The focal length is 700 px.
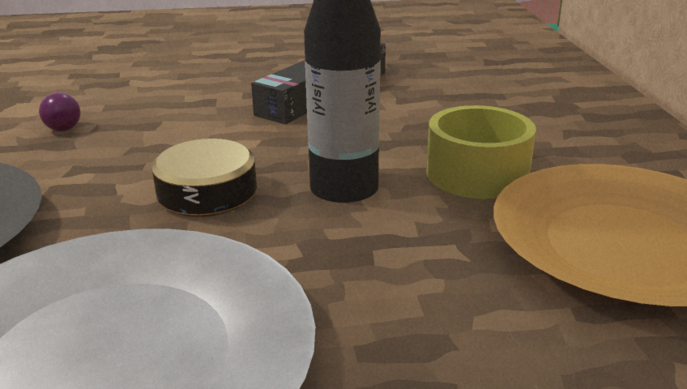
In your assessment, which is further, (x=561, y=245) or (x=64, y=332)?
(x=561, y=245)

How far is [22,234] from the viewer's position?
1.791 ft

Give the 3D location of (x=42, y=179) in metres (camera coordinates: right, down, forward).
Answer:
(-0.271, -0.014, 0.628)

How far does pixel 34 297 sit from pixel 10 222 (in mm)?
101

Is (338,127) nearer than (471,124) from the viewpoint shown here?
Yes

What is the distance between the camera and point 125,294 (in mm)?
469

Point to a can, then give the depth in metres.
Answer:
(204,177), 0.551 metres

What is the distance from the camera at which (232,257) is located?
19.31 inches

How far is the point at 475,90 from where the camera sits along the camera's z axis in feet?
2.674

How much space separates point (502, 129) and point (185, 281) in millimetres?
323

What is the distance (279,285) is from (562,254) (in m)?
0.207

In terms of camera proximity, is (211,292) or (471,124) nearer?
(211,292)

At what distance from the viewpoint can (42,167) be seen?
65.0cm

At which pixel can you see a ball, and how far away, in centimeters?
(59,111), 69.9 centimeters

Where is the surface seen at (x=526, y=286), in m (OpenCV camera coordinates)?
(0.126, 0.063, 0.479)

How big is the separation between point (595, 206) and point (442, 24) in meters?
0.571

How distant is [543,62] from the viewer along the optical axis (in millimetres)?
901

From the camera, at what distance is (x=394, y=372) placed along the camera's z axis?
40.7 cm

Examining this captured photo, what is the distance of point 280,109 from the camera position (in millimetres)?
727
